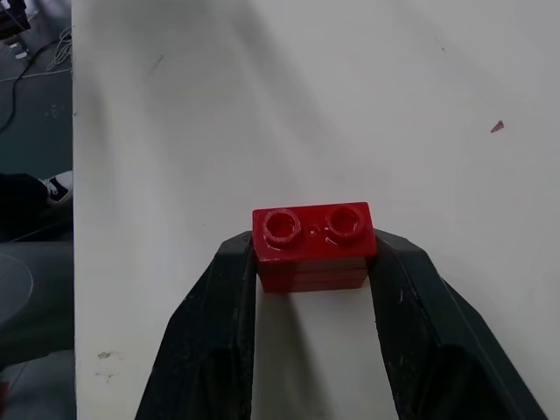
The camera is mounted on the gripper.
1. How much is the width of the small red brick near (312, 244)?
3.0 cm
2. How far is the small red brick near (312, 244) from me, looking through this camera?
8.7 cm
